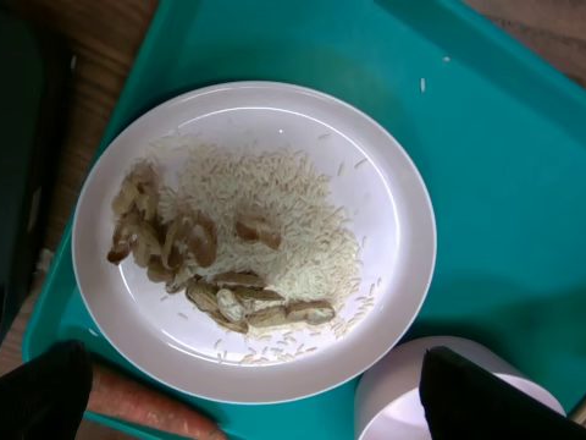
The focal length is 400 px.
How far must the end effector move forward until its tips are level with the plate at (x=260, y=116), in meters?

Roughly 0.122 meters.

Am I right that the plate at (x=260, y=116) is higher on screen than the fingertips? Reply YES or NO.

YES.

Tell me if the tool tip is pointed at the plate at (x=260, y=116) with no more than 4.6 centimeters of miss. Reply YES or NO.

YES.

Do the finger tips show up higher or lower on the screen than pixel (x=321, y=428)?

Higher.

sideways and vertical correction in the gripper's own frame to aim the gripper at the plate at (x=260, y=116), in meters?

Right 0.002 meters and up 0.034 meters.

